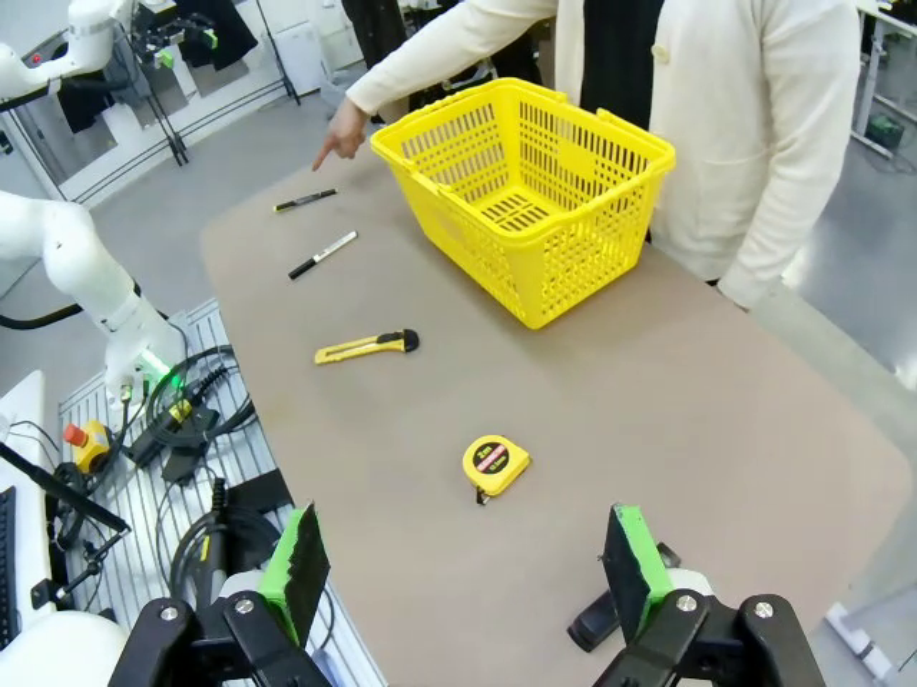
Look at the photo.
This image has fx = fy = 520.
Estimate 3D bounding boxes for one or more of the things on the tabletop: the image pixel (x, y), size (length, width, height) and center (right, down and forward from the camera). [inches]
1. black handheld object: [599, 620], [2.1, 1.3, 0.8], [5.0, 10.0, 16.3] in

